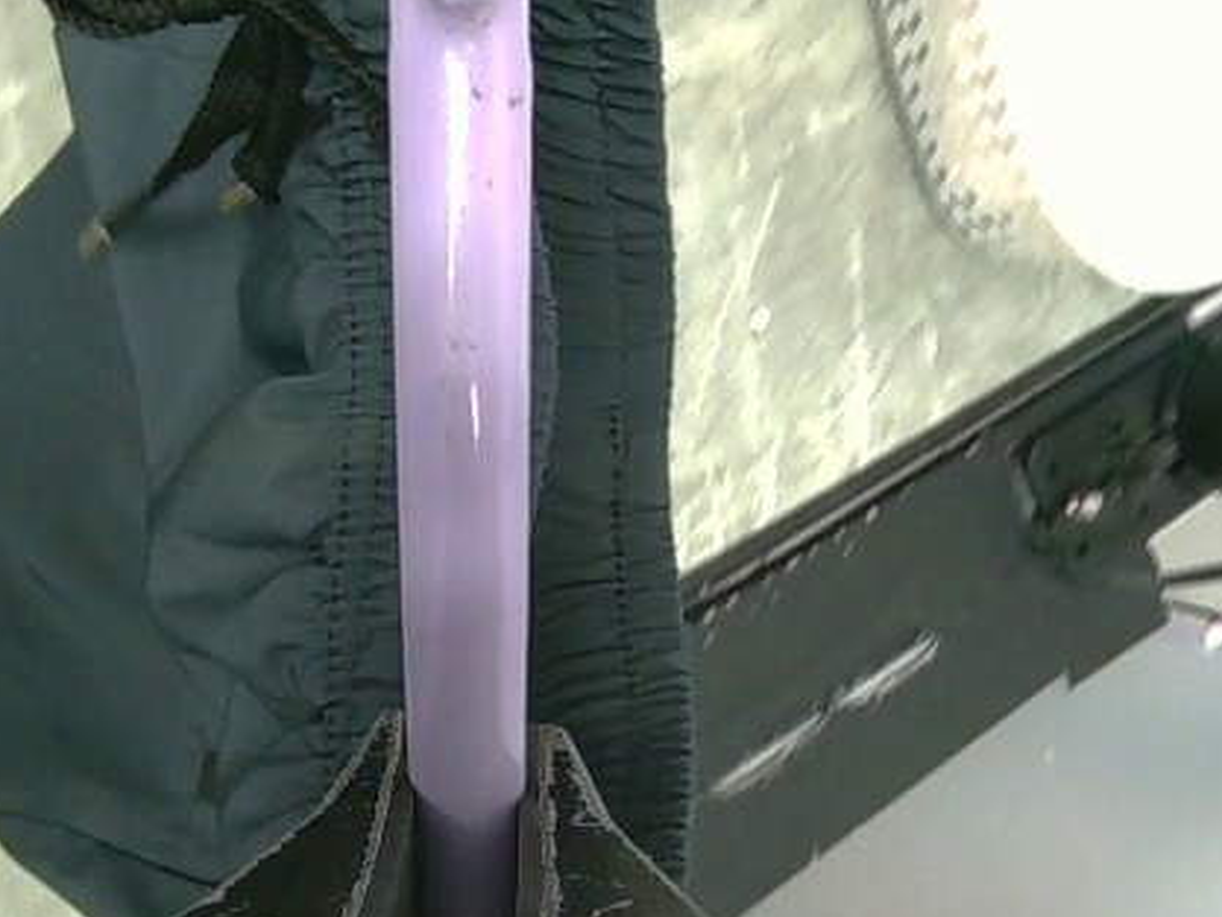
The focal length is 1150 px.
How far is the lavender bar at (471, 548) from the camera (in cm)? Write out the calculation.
Real size ≈ 1.2 cm
Endpoints: (399, 549), (531, 548)
Size in pixels = √((531 − 399)² + (549 − 548)²) = 132 px
Depth = focal length × real size ÷ size in pixels = 1150 × 1.2 ÷ 132 = 10.5 cm
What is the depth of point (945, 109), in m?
0.422
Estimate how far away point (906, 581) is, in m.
0.477
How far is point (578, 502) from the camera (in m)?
0.165
